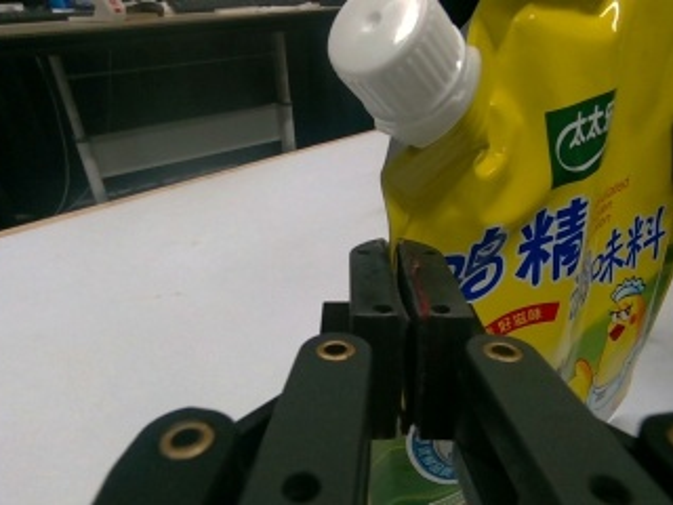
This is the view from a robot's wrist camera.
the surface at column 379, row 306 camera range:
8.4 centimetres
deeper of the surface at column 472, row 392 and the surface at column 53, row 482:
the surface at column 53, row 482
camera depth of the surface at column 280, row 139:
179.1 centimetres
camera-to-surface at column 470, row 335 distance:
7.7 centimetres
the surface at column 457, row 137 distance to camera:
9.7 centimetres
the surface at column 53, row 482 ↔ the surface at column 472, row 392 distance:
22.6 centimetres
the surface at column 9, row 440 range from camera:
23.2 centimetres
